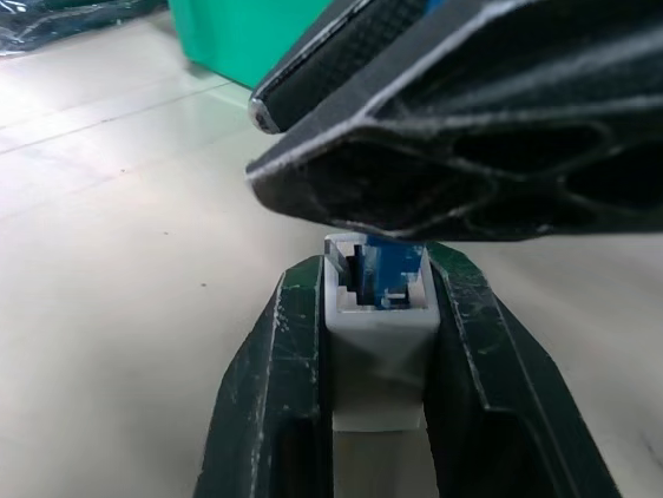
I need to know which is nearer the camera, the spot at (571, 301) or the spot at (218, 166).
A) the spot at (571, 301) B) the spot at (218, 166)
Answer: A
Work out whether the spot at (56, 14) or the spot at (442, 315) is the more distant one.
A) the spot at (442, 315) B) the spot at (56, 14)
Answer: B
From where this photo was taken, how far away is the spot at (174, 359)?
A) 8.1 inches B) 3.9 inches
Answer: B
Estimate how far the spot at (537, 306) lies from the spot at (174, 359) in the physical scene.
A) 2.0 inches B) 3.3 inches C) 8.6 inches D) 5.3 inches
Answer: B
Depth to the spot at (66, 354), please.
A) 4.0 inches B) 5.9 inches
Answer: A
